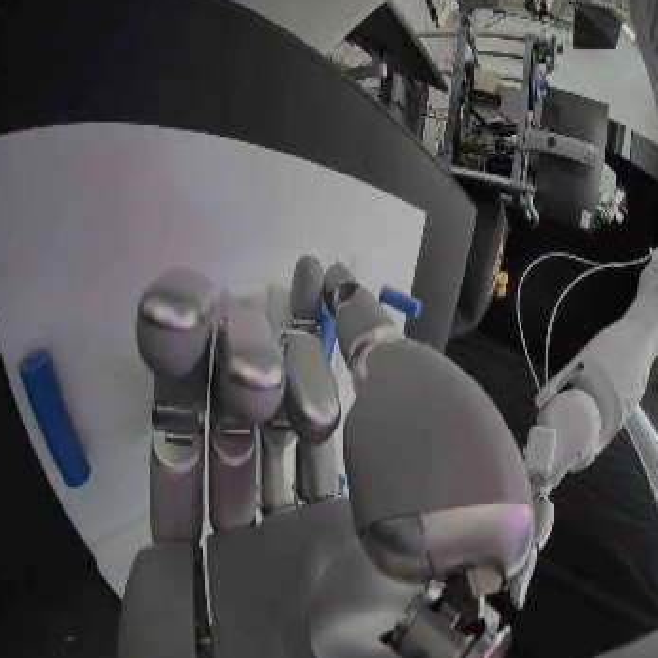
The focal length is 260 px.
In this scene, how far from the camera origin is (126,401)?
0.343ft

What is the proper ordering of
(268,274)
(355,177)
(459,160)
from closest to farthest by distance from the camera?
(268,274)
(355,177)
(459,160)

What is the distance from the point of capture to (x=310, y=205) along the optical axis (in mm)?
168

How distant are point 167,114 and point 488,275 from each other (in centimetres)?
154.5

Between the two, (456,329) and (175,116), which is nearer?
(175,116)

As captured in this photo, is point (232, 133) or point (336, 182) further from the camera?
point (336, 182)

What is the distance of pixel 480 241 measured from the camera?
122.4 cm

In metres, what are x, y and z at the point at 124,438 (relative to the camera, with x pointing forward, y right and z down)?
(0.106, -0.112, 0.046)

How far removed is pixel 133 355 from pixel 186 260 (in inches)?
1.85

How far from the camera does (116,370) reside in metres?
0.10

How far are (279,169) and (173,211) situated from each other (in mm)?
67

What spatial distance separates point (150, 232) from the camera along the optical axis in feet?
0.32

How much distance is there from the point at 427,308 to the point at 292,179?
36.0cm

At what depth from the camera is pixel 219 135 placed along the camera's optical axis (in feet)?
0.36

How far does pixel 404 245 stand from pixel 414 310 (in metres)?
0.08

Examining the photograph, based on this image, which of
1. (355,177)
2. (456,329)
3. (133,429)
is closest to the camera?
(133,429)

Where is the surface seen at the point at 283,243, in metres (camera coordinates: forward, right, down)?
(0.160, -0.029, -0.044)

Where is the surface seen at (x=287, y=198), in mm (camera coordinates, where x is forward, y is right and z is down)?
(153, -26, -66)

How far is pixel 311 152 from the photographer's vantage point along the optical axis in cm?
15.8

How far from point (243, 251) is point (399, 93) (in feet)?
5.01

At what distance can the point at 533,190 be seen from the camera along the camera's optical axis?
858 mm

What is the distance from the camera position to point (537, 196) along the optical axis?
0.90 m

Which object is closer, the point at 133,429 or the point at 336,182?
the point at 133,429
